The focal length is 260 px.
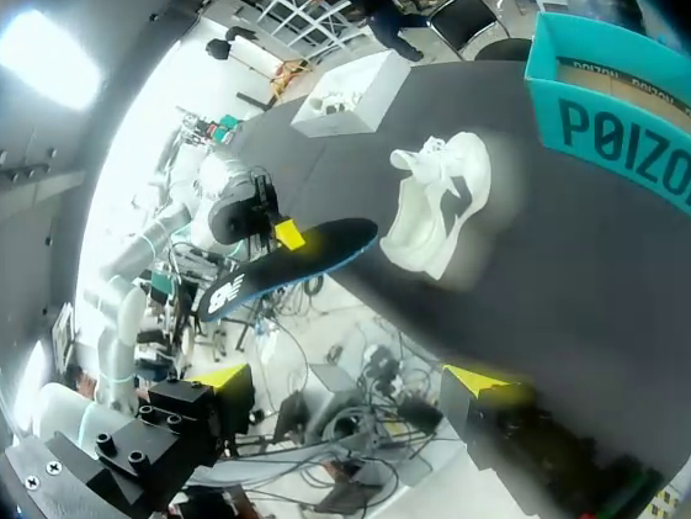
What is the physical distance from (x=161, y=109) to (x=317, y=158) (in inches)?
171.45

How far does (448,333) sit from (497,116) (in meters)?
0.449

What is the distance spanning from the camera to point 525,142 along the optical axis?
364 millimetres

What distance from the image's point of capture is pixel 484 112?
441 mm

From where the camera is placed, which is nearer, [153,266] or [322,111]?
[322,111]

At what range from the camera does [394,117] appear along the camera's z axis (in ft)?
2.071

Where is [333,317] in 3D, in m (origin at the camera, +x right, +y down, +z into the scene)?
(-0.081, 0.374, 1.657)

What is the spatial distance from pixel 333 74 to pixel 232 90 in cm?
436.5

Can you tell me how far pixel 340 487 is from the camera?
2.544 ft

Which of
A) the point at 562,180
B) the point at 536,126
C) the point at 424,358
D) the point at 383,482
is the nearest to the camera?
the point at 562,180

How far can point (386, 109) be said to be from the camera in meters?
0.654

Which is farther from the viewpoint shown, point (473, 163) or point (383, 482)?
point (383, 482)

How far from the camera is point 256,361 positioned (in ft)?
6.998

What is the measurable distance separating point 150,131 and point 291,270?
188.11 inches

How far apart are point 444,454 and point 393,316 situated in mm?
851

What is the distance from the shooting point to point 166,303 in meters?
1.867

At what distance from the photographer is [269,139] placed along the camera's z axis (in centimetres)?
130.9

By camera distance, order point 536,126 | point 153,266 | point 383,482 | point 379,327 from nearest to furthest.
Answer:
point 536,126 → point 383,482 → point 379,327 → point 153,266

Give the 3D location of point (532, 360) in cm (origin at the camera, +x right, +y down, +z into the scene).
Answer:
(26.6, 13.9, 27.8)

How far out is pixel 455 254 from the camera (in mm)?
418

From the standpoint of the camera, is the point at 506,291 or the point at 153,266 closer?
the point at 506,291

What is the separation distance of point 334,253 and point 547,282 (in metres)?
0.309

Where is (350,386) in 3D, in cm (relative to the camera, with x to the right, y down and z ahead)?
(2.2, 62.4, 117.7)
